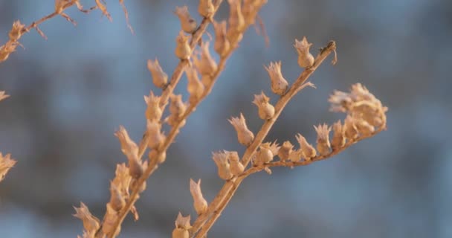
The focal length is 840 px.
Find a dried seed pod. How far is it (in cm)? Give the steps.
Location: (198, 197)
Endpoints: (192, 179), (202, 213)
Size in the image = sqrt((202 - 192)^2 + (213 - 179)^2) = 35 px
True size ≈ 2.1 cm
Depth = focal length * true size / size in the image = 840 * 2.1 / 35 = 50.4 cm
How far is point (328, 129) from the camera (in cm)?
50.3
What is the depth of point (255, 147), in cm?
49.8
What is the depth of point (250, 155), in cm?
49.9
